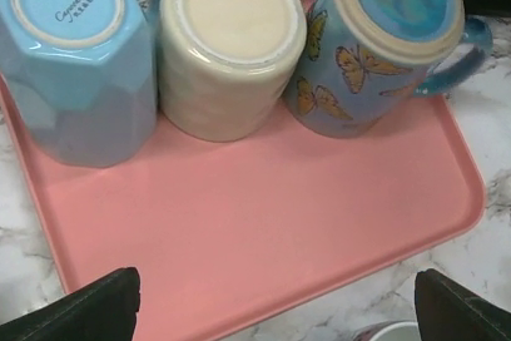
### Which direction, right or left, would you tug the pale blue mug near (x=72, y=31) to get it farther from the middle of the image?
left

### Which side of the pale blue mug would you tap to send it away from the middle of the picture, left or right?
right

